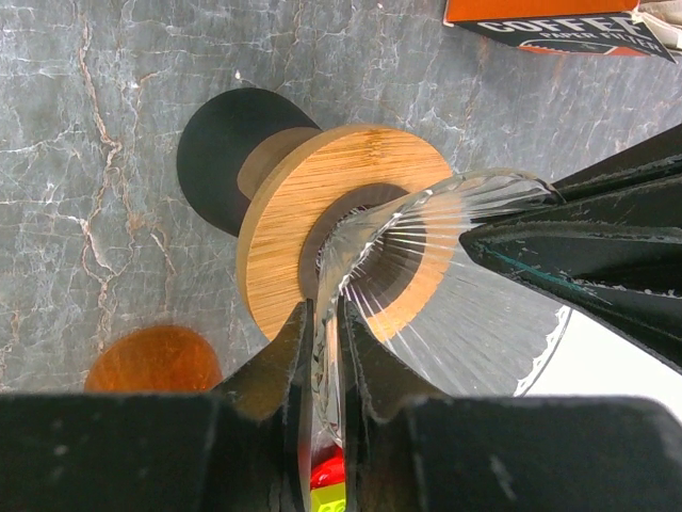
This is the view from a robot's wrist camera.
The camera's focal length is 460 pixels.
depth of the wood-topped stand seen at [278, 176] (metres): 0.16
the wood-topped stand left or right of hand: left
